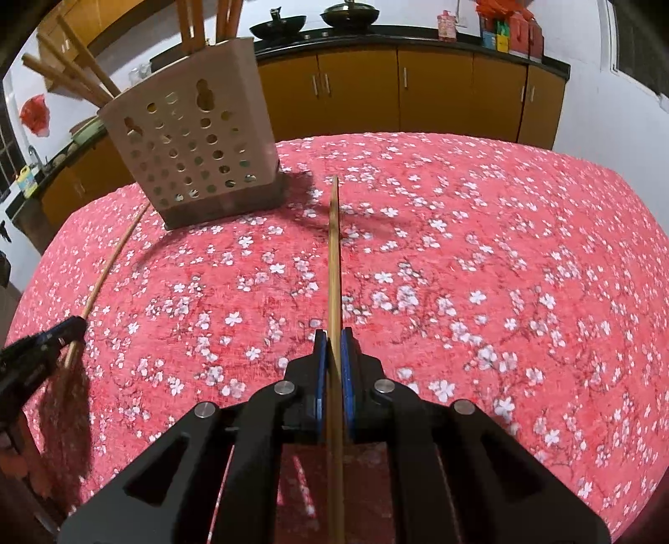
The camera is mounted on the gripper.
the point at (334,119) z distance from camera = 44.5 inches
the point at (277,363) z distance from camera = 4.9 inches
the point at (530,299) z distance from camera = 5.0 inches
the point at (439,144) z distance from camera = 10.3 inches
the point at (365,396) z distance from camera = 2.9 inches
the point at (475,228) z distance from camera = 6.7 inches
